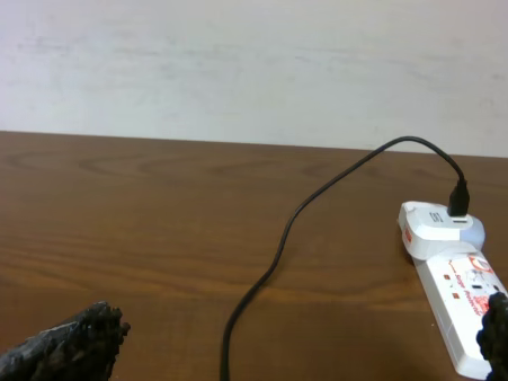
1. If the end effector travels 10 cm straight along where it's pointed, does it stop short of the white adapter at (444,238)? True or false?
True.
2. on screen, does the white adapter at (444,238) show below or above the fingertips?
Above.
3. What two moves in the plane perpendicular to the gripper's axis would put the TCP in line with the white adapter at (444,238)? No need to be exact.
Right by 14 cm, then down by 10 cm.
